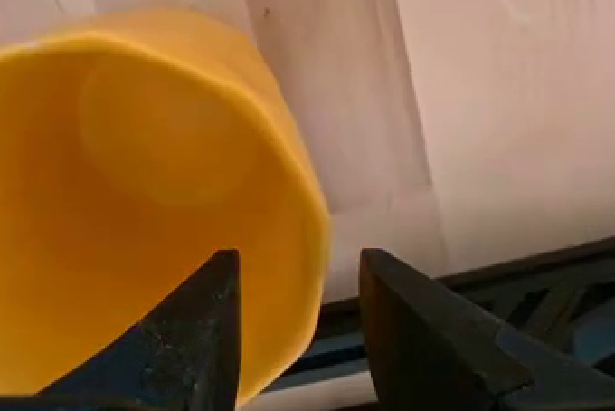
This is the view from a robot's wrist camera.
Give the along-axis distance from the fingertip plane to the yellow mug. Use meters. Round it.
0.09 metres
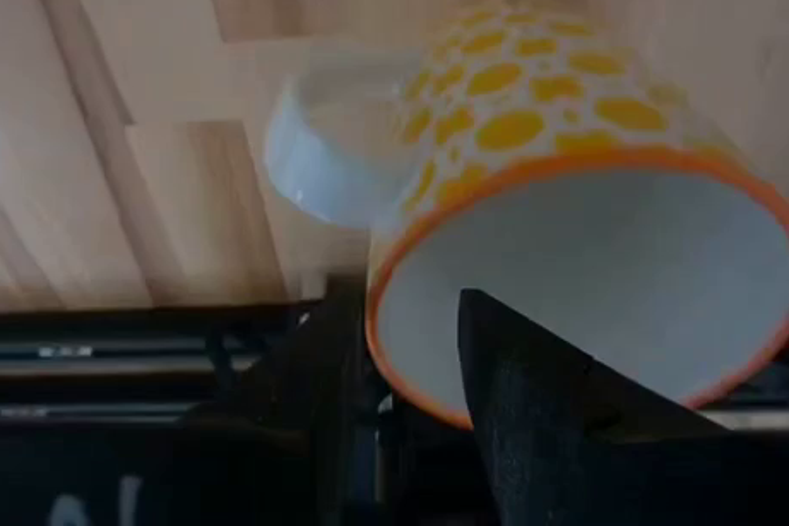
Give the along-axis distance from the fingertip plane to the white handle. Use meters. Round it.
0.01 metres
